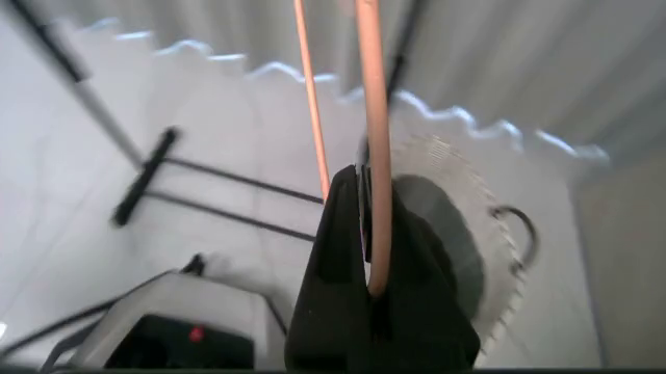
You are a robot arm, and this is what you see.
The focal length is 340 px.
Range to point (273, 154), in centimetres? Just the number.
127.7
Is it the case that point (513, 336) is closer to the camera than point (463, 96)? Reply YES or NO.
YES
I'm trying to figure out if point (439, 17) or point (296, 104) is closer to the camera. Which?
point (439, 17)
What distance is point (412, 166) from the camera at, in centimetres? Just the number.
90.8
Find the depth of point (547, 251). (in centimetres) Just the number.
117.7
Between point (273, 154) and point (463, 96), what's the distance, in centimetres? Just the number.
78.8
